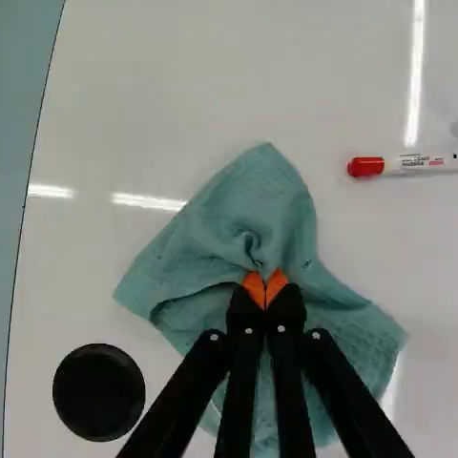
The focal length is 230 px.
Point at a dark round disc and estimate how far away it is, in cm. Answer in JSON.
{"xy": [98, 382], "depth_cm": 21.0}
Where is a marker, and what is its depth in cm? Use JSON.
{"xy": [405, 164], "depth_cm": 20.3}
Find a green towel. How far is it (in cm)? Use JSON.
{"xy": [169, 285], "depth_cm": 18.8}
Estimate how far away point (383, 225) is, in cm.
21.5
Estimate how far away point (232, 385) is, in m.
0.100
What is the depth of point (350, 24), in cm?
22.7
